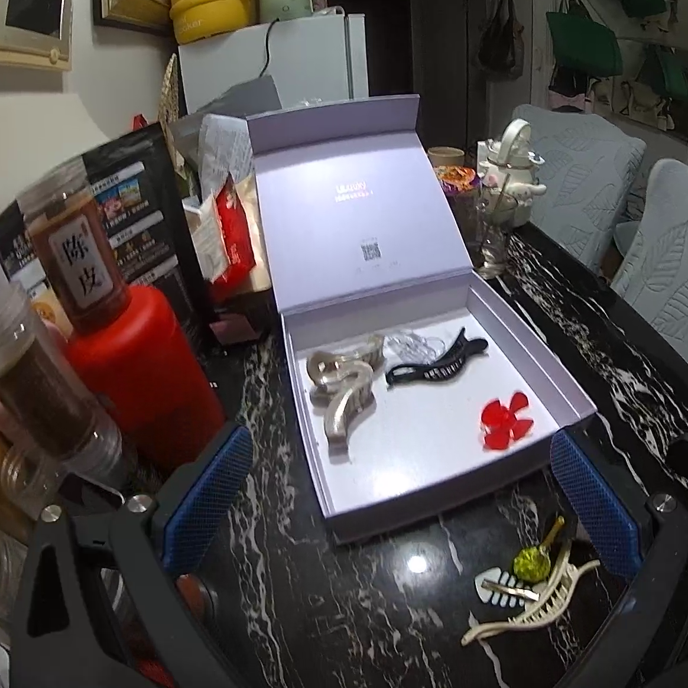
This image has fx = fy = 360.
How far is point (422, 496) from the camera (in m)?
0.224
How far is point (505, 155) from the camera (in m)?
0.531
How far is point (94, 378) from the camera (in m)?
0.188
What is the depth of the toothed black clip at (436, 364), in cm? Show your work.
Actual size ≈ 9.9 cm
Edge pixels: (401, 384), (484, 338)
Size in the image = √((484 − 401)² + (384 − 338)²) = 95 px
Distance from the camera = focal length × actual size / size in the image = 360 × 9.9 / 95 = 37.5 cm
